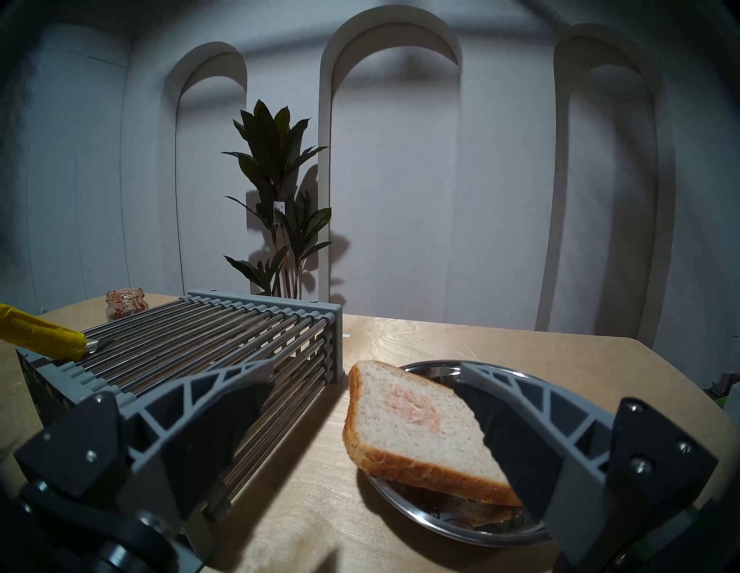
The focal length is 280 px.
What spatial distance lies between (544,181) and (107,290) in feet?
10.14

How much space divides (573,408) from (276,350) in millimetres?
233

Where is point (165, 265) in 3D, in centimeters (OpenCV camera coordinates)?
(-157.7, -16.9, 206.1)

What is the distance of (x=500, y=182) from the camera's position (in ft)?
4.66

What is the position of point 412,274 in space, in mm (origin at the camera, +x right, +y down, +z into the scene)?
(295, -82, 1809)

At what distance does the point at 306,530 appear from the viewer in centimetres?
15.3

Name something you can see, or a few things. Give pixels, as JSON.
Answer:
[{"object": "shiny metal plate", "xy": [460, 524]}]

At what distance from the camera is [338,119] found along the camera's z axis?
5.605 ft

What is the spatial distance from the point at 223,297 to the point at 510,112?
164.7 centimetres

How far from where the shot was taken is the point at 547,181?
1363 millimetres

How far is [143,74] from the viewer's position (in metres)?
1.68

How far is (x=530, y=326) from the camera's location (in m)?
1.53

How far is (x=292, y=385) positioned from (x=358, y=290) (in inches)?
66.35

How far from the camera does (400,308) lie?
6.149ft

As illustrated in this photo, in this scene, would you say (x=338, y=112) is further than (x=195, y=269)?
No

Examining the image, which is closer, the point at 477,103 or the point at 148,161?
the point at 477,103

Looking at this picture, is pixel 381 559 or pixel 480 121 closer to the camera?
pixel 381 559

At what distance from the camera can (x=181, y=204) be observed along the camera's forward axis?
6.799ft
